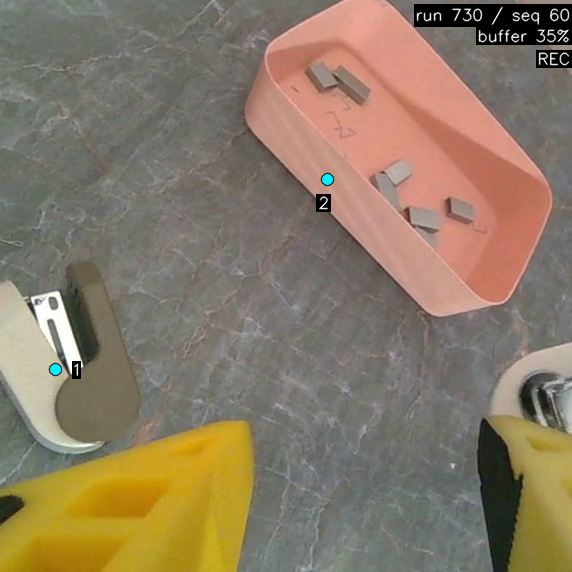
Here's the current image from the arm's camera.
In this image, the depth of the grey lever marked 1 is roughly 17.5 centimeters.
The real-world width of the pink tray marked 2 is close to 18.4 centimeters.
